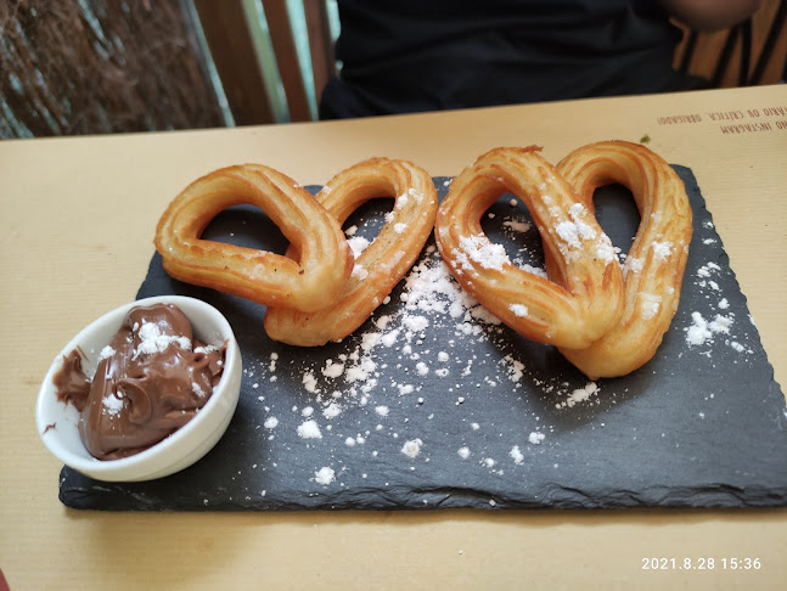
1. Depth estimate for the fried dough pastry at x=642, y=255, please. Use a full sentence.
Along the camera's viewing axis, the fried dough pastry at x=642, y=255 is 32 cm out.
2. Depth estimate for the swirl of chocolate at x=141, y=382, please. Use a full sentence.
Along the camera's viewing axis, the swirl of chocolate at x=141, y=382 is 28 cm out.
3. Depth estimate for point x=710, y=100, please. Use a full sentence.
Along the camera's viewing axis, point x=710, y=100 is 43 cm out.
